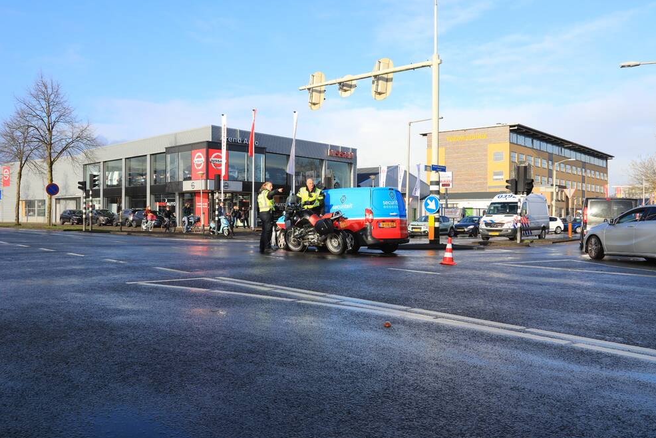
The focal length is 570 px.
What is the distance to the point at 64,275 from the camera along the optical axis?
10138mm

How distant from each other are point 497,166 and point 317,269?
240 ft

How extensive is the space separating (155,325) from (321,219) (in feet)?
33.7

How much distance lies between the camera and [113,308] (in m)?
6.72

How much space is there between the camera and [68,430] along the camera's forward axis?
3.07 metres

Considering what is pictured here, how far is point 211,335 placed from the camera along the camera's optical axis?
5.32 metres

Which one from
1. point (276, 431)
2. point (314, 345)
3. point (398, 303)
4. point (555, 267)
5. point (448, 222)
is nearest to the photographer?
point (276, 431)

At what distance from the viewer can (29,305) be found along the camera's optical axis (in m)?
6.91

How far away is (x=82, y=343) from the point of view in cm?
500

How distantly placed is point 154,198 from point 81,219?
7.49 metres

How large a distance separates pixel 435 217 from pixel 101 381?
18.7 metres

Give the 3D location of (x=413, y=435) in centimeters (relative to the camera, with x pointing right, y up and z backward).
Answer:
(45, -115, -302)

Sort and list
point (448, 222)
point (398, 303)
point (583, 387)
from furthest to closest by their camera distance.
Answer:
point (448, 222), point (398, 303), point (583, 387)

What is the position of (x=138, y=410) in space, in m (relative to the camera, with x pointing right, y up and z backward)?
(-1.12, -1.13, -3.37)

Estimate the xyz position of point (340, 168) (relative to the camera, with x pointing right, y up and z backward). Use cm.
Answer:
(132, 511, -5779)

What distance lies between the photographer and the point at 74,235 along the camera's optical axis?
2914 centimetres

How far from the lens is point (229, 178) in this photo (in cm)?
4675

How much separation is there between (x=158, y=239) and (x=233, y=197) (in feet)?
74.4

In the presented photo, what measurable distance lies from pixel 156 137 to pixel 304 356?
50.2 m

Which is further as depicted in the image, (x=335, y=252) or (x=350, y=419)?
(x=335, y=252)

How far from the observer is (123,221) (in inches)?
1921

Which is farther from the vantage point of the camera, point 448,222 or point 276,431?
point 448,222

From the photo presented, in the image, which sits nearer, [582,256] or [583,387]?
[583,387]
